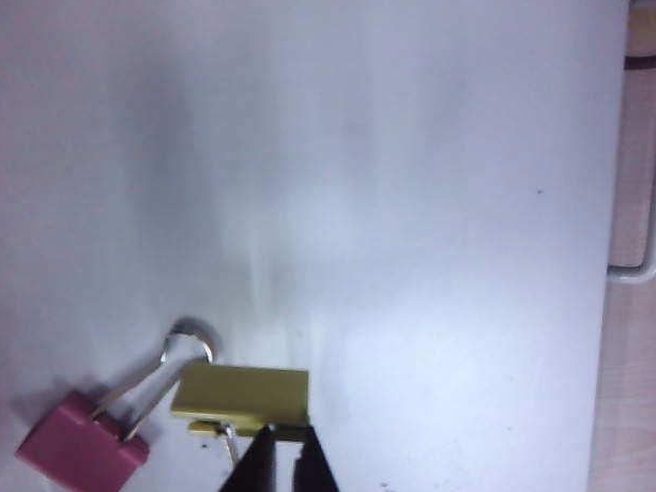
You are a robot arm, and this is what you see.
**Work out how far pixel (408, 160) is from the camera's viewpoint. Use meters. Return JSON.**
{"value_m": 0.120}

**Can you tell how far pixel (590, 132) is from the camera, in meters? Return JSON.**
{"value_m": 0.124}

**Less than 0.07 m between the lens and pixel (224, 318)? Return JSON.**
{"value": false}

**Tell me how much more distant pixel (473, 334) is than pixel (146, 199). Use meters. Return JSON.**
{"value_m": 0.021}

